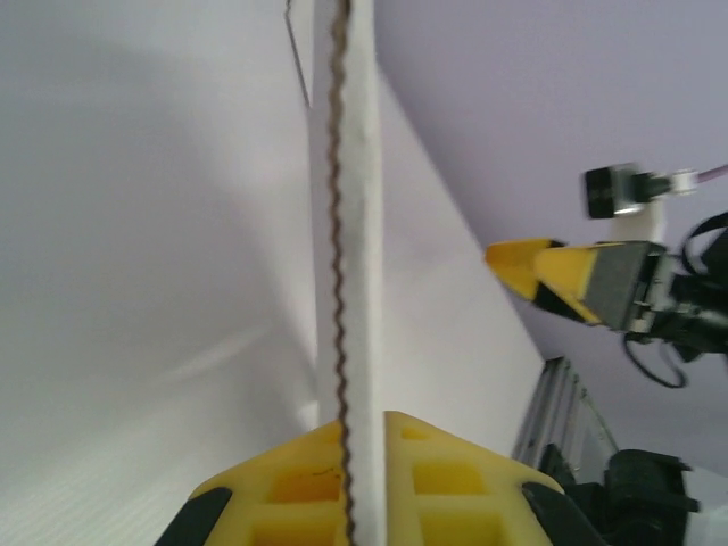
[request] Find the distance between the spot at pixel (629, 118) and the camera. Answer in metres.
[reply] about 0.587 metres
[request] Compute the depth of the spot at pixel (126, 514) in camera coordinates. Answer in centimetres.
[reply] about 22.9 centimetres
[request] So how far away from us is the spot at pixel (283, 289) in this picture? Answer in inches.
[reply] about 14.9 inches
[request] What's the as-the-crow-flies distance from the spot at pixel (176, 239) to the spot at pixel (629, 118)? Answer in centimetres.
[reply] about 58.7 centimetres
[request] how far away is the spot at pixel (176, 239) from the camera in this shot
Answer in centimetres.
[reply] about 31.7 centimetres
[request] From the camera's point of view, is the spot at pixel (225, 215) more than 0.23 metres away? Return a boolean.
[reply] true
